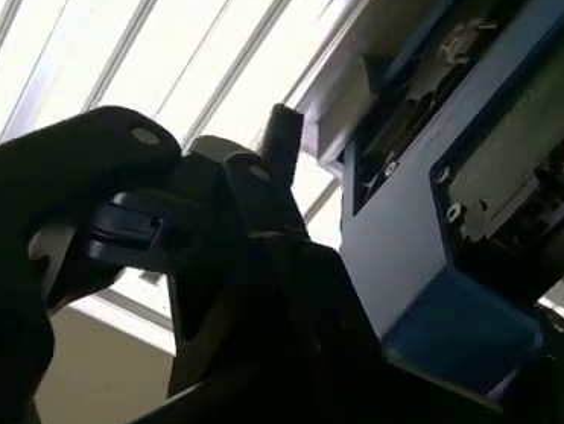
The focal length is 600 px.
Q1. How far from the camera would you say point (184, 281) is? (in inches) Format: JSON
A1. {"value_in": 4.1}

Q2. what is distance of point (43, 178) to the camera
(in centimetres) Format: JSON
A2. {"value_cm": 8.8}

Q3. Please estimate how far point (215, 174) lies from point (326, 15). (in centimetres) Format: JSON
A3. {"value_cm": 13.5}

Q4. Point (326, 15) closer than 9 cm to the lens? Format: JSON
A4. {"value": false}

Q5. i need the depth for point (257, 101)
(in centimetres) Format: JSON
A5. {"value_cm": 24.6}

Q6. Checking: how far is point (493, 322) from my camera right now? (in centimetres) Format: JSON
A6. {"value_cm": 9.6}

